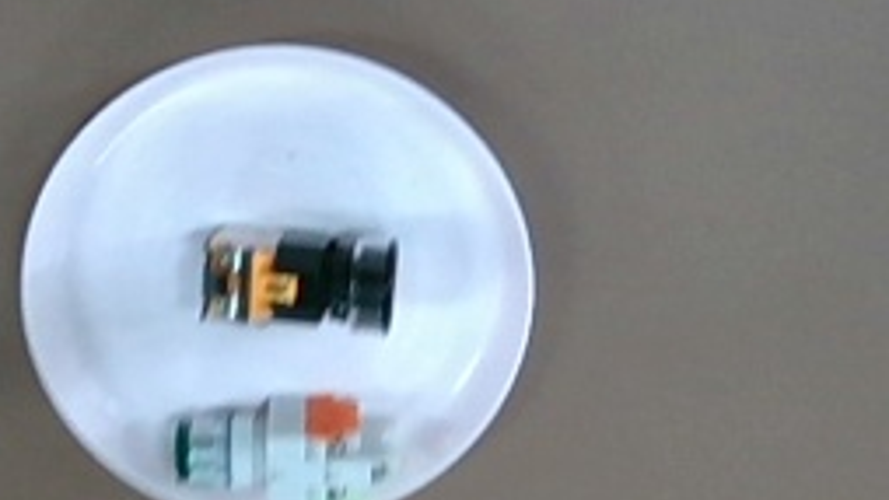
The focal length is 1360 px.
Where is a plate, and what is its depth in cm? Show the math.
Position in the image: (250, 138)
Edges: (22, 286), (533, 286)
Size in pixels = 533 − 22 = 511 px
Real size ≈ 18.7 cm
Distance from the camera = focal length × real size ÷ size in pixels = 1360 × 18.7 ÷ 511 = 49.8 cm
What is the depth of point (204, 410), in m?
0.52
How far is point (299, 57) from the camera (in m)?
0.47
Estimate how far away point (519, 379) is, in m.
0.52
